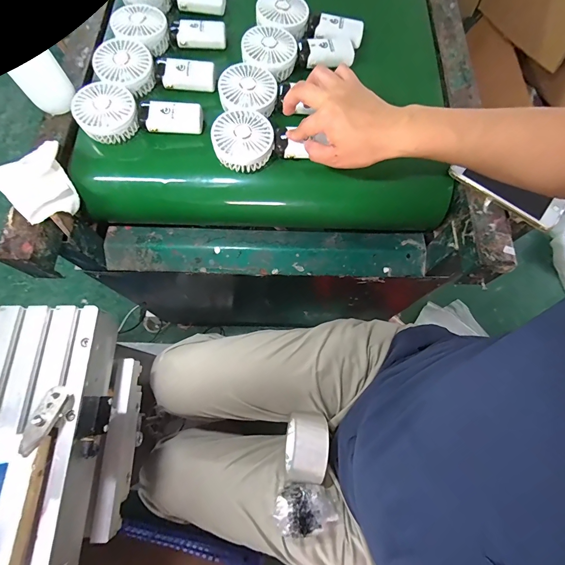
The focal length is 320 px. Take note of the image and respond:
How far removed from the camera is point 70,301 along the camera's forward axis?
1.18m

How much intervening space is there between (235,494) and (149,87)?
64.9 centimetres

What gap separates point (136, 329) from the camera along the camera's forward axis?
1.15 metres

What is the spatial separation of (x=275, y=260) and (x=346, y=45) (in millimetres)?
381

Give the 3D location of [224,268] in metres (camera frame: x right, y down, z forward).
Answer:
(-0.112, -0.027, 0.607)

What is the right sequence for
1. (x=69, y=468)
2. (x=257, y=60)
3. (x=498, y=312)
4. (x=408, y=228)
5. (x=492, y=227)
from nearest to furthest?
(x=69, y=468), (x=492, y=227), (x=257, y=60), (x=408, y=228), (x=498, y=312)

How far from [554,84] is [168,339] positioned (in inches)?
61.14

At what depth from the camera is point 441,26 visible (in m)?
0.57

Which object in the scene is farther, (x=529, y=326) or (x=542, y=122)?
(x=542, y=122)

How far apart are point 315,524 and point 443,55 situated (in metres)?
0.76

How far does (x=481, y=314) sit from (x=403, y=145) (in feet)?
3.41

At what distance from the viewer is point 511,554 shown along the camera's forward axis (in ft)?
0.57

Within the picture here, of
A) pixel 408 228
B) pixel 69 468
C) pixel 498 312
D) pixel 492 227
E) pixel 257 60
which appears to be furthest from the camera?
pixel 498 312

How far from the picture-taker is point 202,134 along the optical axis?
1.689 feet

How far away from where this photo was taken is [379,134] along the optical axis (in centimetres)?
37.6

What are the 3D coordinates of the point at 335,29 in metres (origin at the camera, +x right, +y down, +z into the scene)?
(0.089, -0.427, 0.538)

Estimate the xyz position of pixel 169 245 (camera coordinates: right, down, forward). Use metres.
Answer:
(-0.213, -0.069, 0.597)

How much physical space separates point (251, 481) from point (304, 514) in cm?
9.3

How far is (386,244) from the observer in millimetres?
605

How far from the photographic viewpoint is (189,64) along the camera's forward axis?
51.2 centimetres

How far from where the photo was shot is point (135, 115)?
1.601ft

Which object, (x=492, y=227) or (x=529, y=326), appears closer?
(x=529, y=326)

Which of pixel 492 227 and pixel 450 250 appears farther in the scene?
pixel 450 250
